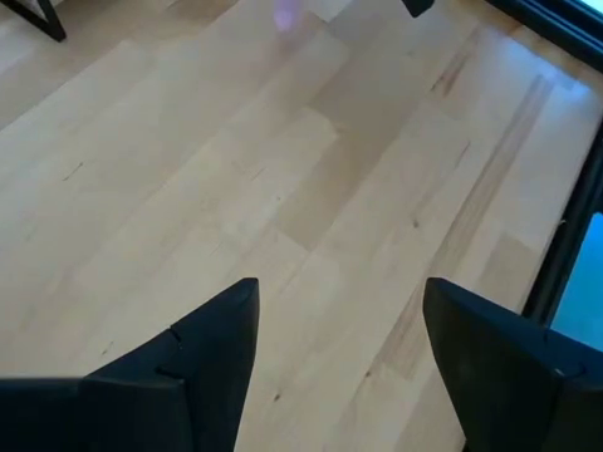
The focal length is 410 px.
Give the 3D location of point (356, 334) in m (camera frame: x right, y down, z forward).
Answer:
(0.046, 0.091, 0.339)

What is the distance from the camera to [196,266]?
0.338 metres

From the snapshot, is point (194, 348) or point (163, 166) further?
point (163, 166)

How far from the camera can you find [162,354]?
0.213ft

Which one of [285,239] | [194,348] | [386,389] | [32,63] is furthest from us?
[32,63]

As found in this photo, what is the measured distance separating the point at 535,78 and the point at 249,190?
15.25 inches

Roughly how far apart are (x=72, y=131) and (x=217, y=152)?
13.1cm

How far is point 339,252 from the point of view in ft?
1.197

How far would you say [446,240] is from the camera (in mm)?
389

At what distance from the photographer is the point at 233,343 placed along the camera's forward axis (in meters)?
0.086

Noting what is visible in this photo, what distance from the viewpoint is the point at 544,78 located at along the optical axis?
0.498 meters

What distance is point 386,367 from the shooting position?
334 millimetres

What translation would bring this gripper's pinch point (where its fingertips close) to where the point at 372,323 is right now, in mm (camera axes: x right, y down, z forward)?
(50, 63, 236)

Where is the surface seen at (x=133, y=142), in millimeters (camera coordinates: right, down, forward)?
(-154, -76, 372)

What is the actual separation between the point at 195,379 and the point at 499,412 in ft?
0.174

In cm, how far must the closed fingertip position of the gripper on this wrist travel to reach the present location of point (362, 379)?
24.4

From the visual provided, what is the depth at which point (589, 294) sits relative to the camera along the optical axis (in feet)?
4.543

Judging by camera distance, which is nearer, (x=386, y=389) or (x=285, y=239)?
(x=386, y=389)

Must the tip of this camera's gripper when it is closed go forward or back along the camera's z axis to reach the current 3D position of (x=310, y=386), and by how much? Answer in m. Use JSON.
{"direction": "forward", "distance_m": 0.209}

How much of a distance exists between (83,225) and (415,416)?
31.2cm

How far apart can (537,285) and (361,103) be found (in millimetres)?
254

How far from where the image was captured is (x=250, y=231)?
1.174ft

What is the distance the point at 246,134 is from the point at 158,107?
0.088m

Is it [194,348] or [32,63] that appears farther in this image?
[32,63]

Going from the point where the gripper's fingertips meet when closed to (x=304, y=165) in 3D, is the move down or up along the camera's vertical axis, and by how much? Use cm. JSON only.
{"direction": "up", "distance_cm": 7.9}

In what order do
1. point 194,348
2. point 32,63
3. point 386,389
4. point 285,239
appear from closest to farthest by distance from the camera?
point 194,348 < point 386,389 < point 285,239 < point 32,63

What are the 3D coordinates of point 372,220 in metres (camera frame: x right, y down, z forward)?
(0.067, -0.005, 0.383)
